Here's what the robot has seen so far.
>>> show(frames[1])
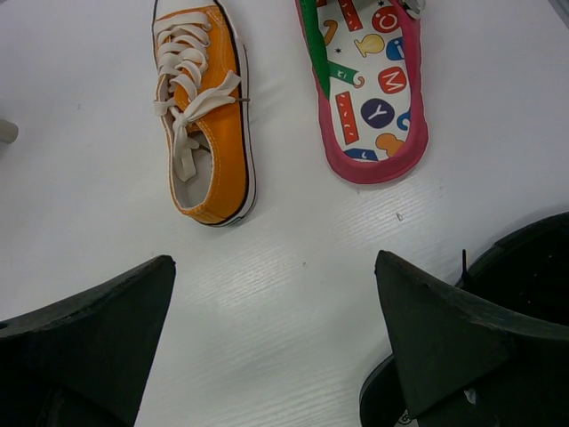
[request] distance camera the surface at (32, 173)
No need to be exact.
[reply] 394 mm
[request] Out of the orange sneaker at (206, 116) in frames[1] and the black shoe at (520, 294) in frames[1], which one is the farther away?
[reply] the orange sneaker
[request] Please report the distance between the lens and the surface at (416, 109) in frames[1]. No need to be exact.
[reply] 275 mm
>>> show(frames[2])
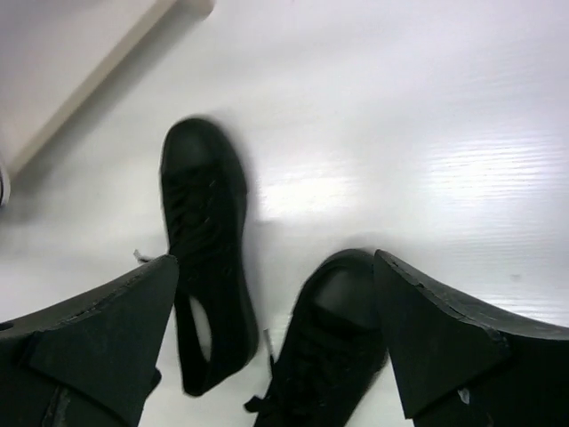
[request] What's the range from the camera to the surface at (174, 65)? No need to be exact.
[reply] 378 mm
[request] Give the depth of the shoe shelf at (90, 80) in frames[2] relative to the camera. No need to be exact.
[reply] 336 mm
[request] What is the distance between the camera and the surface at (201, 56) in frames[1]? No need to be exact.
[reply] 300 mm
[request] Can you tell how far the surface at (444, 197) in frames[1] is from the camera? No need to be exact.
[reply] 293 mm
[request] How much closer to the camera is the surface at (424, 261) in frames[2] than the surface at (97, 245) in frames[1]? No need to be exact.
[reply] 62 mm
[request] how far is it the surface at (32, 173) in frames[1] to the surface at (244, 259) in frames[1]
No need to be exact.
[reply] 274 mm
